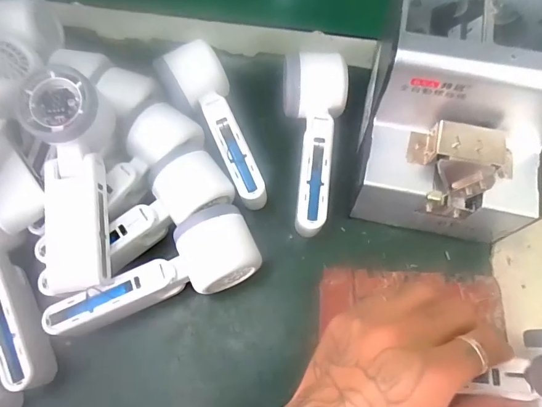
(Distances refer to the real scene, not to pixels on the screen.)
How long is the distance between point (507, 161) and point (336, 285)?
0.151 m

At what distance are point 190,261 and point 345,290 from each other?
12.0 centimetres

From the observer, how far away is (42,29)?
15.82 inches

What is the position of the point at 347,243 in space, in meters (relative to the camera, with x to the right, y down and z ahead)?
(0.067, 0.035, 0.361)

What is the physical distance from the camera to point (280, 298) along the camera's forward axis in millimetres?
346

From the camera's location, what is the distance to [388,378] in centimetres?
21.3

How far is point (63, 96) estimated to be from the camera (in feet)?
1.014

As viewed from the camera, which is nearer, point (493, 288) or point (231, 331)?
point (493, 288)

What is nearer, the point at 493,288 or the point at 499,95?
the point at 499,95

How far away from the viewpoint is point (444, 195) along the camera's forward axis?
0.294 m

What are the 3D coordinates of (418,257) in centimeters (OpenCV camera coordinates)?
(12.7, 4.6, 35.3)

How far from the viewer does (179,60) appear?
36.4 cm

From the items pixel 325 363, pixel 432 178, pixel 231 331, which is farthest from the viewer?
pixel 231 331

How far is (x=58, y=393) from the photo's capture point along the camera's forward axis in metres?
0.319

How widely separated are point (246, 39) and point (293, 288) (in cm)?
26.5

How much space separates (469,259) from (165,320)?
26.0 cm

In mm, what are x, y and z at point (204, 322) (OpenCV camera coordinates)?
(-55, 99, 340)

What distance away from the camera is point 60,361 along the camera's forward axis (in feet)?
1.078

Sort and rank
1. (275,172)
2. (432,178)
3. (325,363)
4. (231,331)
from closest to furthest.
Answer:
(325,363)
(432,178)
(231,331)
(275,172)

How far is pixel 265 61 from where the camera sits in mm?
419

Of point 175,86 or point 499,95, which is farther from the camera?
point 175,86

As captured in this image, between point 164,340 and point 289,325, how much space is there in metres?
0.101

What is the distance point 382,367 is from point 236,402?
0.142 metres
